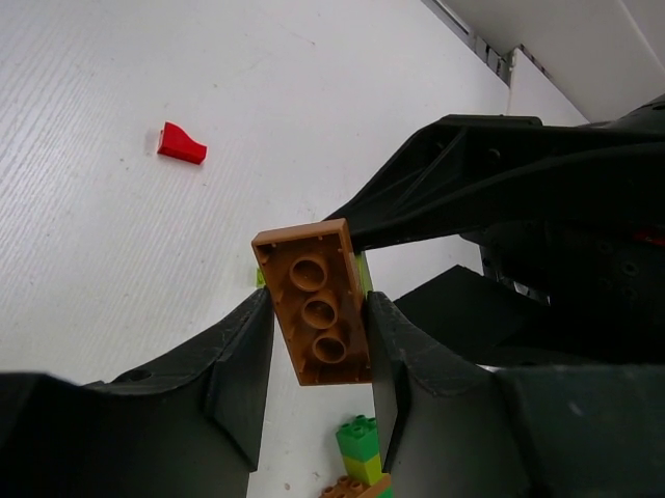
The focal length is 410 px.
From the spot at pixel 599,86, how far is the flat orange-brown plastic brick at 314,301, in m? 0.743 m
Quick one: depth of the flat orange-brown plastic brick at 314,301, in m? 0.145 m
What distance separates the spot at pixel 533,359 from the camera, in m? 0.153 m
